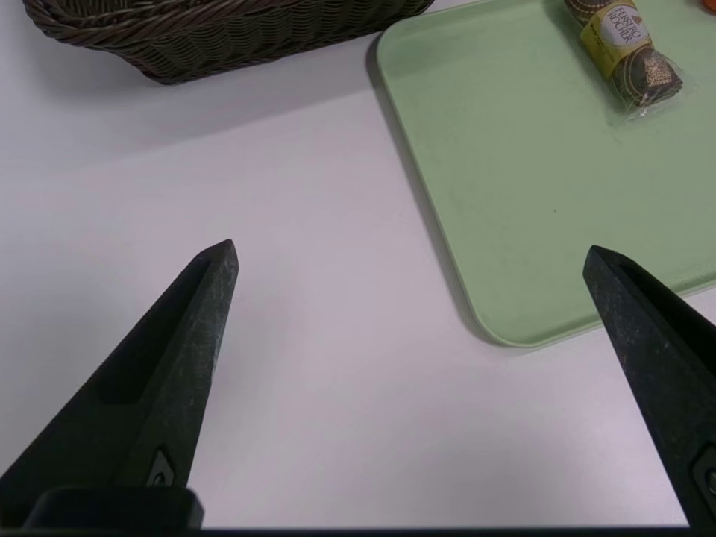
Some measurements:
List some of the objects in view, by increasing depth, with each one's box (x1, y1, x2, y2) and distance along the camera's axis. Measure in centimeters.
- brown wicker basket: [23, 0, 433, 84], 30.5 cm
- packaged brown snack: [565, 0, 684, 117], 35.1 cm

